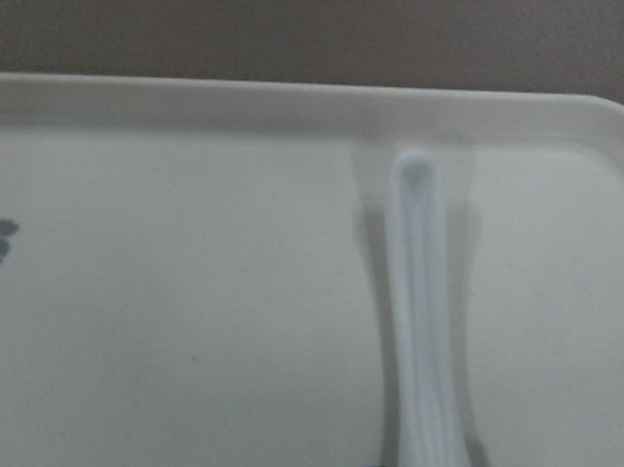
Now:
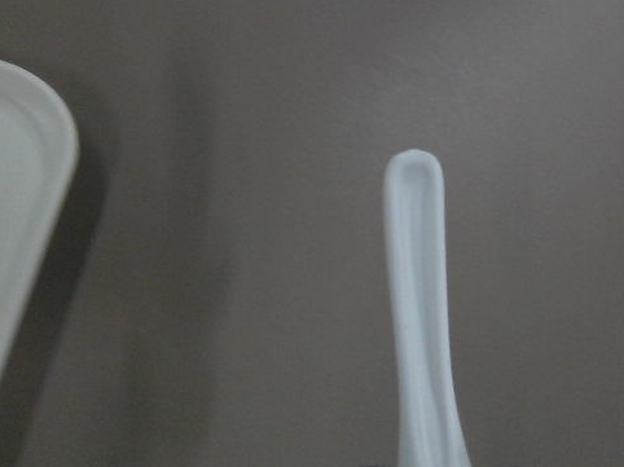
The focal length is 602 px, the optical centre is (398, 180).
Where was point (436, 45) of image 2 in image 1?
out of view
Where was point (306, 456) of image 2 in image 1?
out of view
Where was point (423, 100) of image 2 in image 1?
out of view
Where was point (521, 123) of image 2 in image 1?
out of view
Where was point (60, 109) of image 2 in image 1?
out of view
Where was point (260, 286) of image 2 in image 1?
out of view
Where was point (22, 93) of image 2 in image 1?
[601, 132]
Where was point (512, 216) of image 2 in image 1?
out of view
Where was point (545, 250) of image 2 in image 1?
out of view
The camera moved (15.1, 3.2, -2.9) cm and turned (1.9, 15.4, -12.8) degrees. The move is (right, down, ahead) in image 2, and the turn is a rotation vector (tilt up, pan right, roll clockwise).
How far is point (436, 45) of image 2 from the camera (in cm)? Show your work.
Match in image 1: out of view, so can't triangulate
Depth by eye ≈ 32.1 cm
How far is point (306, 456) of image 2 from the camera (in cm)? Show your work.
Match in image 1: out of view, so can't triangulate
Depth by eye ≈ 24.1 cm
